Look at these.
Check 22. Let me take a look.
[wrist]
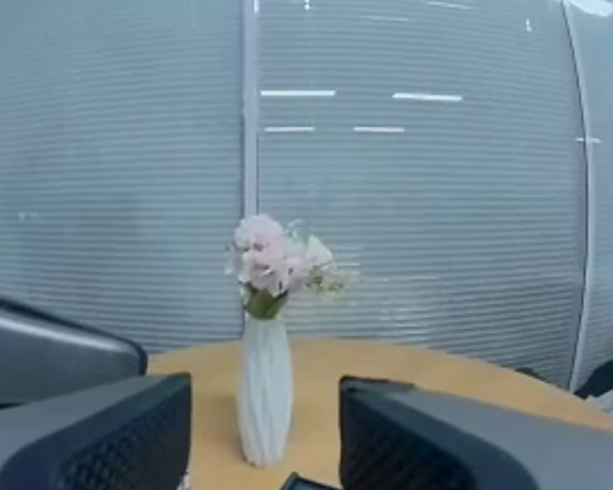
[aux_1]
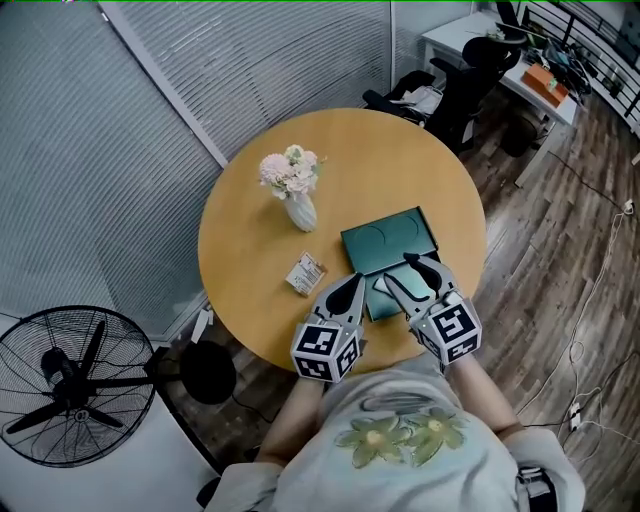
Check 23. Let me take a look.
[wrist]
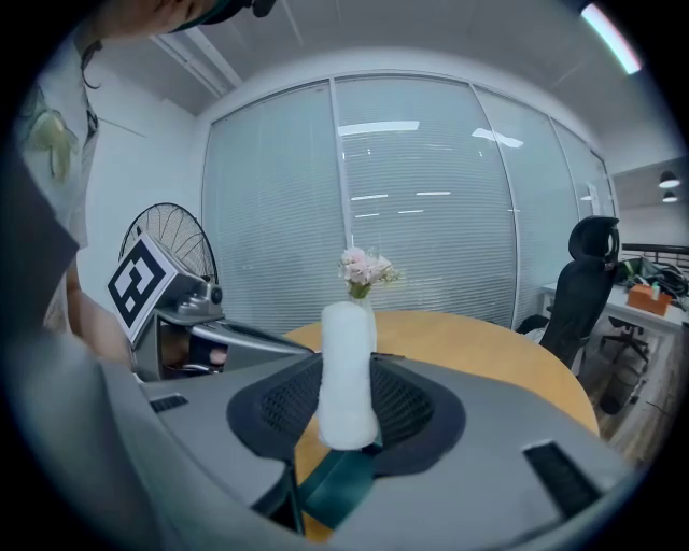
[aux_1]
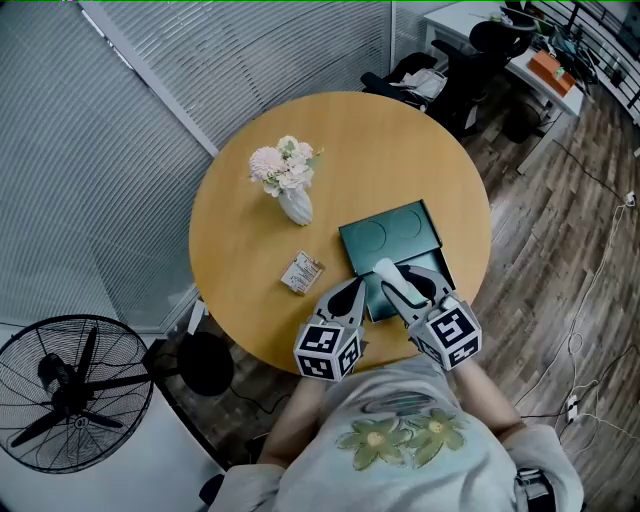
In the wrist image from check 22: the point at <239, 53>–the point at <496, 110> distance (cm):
78
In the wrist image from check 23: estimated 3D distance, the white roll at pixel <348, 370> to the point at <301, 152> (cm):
113
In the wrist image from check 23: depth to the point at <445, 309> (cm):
87
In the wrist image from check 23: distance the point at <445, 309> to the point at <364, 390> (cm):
98
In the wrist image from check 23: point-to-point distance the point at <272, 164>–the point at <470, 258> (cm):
135
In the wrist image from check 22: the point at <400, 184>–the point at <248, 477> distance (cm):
78
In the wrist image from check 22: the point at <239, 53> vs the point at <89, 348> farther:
point at <239, 53>
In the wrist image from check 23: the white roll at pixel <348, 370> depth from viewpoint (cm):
10
